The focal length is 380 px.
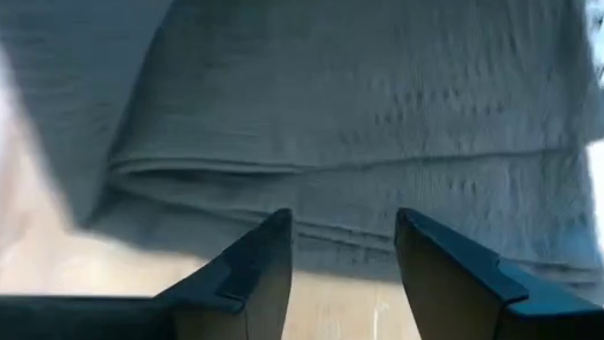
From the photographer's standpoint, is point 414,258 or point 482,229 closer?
point 414,258

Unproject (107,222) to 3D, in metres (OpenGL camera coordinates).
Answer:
(-0.095, -0.025, -0.182)

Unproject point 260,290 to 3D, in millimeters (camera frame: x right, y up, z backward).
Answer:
(-7, -22, -68)

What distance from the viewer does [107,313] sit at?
0.116 feet

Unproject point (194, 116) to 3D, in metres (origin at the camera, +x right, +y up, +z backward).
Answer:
(-0.054, 0.027, -0.189)

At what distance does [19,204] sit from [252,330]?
7.12 inches

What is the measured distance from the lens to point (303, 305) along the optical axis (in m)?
0.18

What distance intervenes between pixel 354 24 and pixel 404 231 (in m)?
0.14

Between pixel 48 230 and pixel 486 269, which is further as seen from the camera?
pixel 48 230

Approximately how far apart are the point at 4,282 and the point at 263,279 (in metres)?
0.17

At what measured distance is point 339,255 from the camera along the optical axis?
7.14 inches

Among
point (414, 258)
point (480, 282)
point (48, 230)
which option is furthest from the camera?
point (48, 230)

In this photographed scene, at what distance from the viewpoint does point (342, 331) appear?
17.5 centimetres

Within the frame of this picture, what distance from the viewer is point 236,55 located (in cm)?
19.6

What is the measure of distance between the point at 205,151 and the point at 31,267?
9.9cm

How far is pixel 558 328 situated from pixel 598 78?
222 mm

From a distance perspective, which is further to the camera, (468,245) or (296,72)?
(296,72)

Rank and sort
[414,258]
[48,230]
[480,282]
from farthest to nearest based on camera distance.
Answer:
[48,230]
[414,258]
[480,282]

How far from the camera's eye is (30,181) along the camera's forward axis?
0.621 feet

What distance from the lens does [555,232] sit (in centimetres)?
18.3

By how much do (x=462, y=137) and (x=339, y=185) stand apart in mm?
69

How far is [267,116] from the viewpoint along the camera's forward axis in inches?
7.58

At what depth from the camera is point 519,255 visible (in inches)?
7.10
